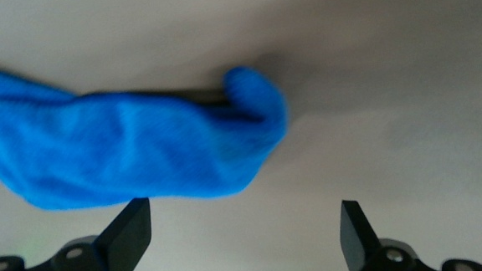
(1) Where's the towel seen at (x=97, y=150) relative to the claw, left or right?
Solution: left
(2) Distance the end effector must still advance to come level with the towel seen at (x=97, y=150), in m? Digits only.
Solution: 0.061
